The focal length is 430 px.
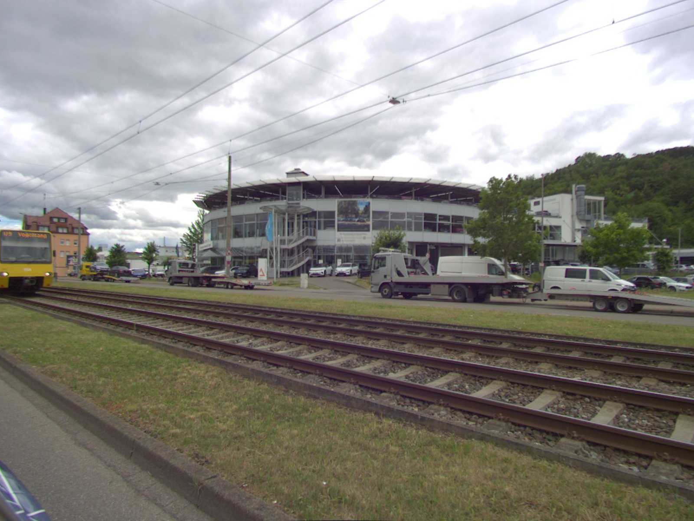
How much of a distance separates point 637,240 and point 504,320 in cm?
3241

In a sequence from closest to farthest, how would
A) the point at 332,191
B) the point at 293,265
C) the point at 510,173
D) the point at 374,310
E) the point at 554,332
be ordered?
the point at 554,332
the point at 374,310
the point at 510,173
the point at 293,265
the point at 332,191

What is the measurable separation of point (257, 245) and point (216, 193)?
11.5 meters

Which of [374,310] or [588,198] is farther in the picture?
[588,198]

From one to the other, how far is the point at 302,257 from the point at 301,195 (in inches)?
311

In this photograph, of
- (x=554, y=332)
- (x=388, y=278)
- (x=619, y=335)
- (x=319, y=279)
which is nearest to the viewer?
(x=619, y=335)

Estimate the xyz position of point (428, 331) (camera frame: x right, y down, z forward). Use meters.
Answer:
(1.91, 1.62, 10.17)

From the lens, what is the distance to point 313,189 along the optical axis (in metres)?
61.2

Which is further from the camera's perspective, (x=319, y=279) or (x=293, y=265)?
(x=293, y=265)

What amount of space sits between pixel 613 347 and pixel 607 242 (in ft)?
113

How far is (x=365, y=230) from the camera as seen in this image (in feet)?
181

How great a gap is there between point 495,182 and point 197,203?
58099 mm

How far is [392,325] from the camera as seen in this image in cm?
1088

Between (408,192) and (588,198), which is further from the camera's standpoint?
(588,198)

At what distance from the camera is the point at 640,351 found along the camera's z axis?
23.9 feet

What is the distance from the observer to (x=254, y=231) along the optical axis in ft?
192

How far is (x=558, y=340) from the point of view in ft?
28.9

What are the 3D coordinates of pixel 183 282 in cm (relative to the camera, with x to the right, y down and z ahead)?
(-1529, 202, 4048)

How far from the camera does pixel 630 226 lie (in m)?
38.1

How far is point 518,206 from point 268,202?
39.1 metres

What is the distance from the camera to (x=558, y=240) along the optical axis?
7222cm

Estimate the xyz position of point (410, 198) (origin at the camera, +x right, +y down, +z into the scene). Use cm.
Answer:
(837, -788, 5685)

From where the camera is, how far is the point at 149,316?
44.4ft
